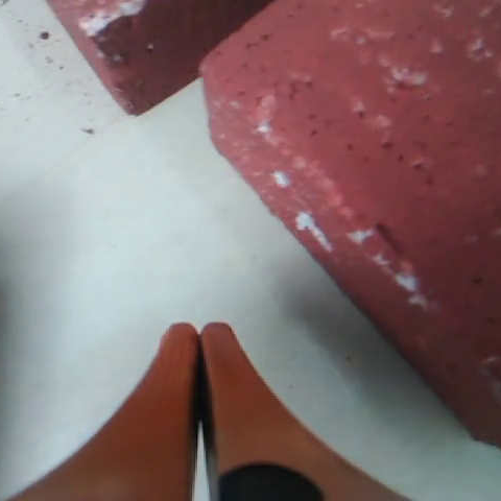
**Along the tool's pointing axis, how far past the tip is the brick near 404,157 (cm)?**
1.2

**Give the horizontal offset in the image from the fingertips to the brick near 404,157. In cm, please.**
right: 4.5

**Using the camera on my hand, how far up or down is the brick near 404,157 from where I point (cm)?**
up: 4.6

